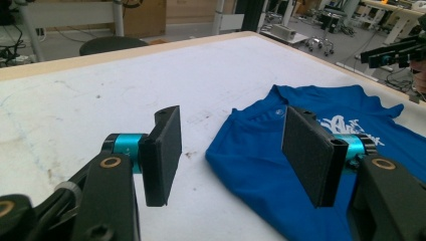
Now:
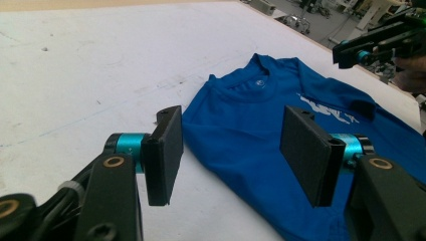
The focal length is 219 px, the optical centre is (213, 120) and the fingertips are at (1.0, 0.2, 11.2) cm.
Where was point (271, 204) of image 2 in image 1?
[293, 226]
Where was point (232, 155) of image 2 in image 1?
[255, 181]
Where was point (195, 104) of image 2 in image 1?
[221, 135]
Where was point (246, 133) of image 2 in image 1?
[267, 160]
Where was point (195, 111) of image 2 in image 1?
[220, 142]
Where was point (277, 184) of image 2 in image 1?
[298, 207]
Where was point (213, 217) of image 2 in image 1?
[239, 237]
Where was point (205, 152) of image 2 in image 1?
[230, 179]
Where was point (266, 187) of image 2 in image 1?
[288, 210]
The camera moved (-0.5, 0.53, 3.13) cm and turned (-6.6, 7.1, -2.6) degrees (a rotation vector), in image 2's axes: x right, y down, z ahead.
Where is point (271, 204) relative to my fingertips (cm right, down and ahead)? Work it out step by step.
Same point in image 1: (293, 226)
Lens distortion: small
Corrected for the turn = (293, 226) rotated by (6.6, -7.1, 2.6) degrees = (257, 196)
Shift in x = 257 - 271 = -14 px
Pixels from centre = 257 - 213 = 44 px
Depth = (focal length * move right - pixels from centre * move ahead) / shift = (219 * (-0.5) - 44 * 3.13) / (-14) = (-109.5 - 137.72) / (-14) = -247.22 / (-14) = 17.7 cm
Right of the camera = (x - centre x) * depth / focal length = (271 - 213) * 17.7 / 219 = 4.7 cm
Down from the camera = (y - centre y) * depth / focal length = (204 - 120) * 17.7 / 219 = 6.8 cm
Offset = (right, down, depth) - fingertips = (4.7, 6.8, 17.7) - (1.0, 0.2, 11.2) = (3.7, 6.6, 6.5) cm
If I closed now, would that point be between the fingertips? no
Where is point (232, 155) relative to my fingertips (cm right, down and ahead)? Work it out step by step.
Same point in image 1: (255, 181)
Lens distortion: small
Corrected for the turn = (255, 181) rotated by (6.6, -7.1, 2.6) degrees = (225, 155)
Shift in x = 225 - 232 = -7 px, too small to triangulate
Depth by eye ~ 19.6 cm
Right of the camera = (x - centre x) * depth / focal length = (232 - 213) * 19.6 / 219 = 1.7 cm
Down from the camera = (y - centre y) * depth / focal length = (155 - 120) * 19.6 / 219 = 3.1 cm
Offset = (right, down, depth) - fingertips = (1.7, 3.1, 19.6) - (1.0, 0.2, 11.2) = (0.7, 2.9, 8.4) cm
If I closed now, would that point be between the fingertips? no
